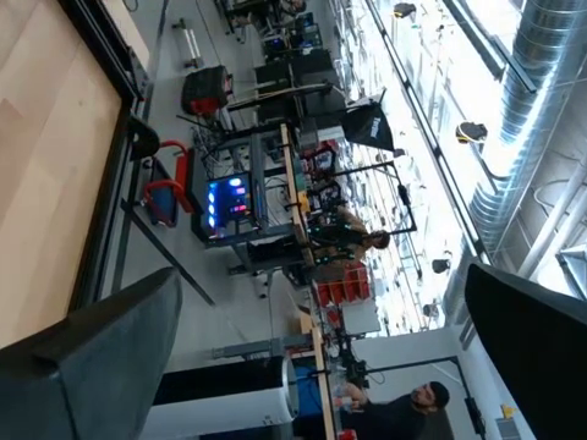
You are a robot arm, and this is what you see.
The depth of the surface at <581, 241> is 3.34 m.
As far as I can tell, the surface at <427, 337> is 4.33 m from the camera.
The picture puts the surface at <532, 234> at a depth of 3.96 m.
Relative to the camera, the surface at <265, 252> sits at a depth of 3.55 m.
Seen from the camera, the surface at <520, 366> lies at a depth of 0.09 m.
